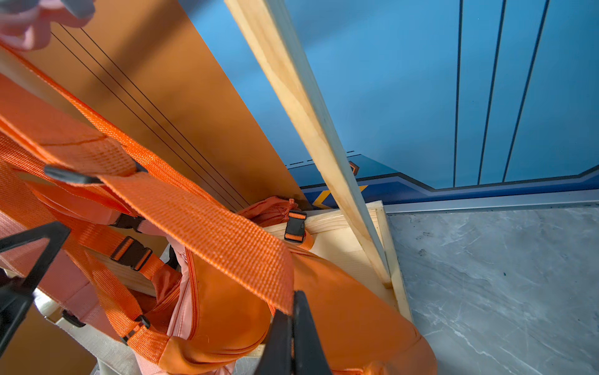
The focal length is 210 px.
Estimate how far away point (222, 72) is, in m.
0.357
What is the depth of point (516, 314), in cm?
28.9
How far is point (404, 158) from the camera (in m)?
0.400
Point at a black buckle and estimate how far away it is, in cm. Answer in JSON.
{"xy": [132, 257], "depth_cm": 39.6}
